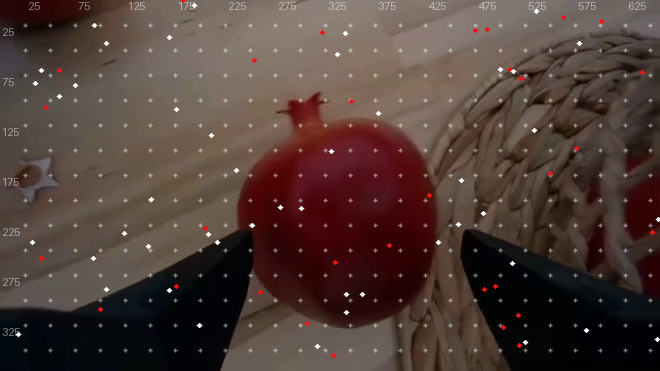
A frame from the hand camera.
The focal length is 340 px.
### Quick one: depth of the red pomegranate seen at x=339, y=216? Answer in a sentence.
Its depth is about 4 inches.

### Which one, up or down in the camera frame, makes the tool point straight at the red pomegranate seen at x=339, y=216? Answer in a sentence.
Go up.

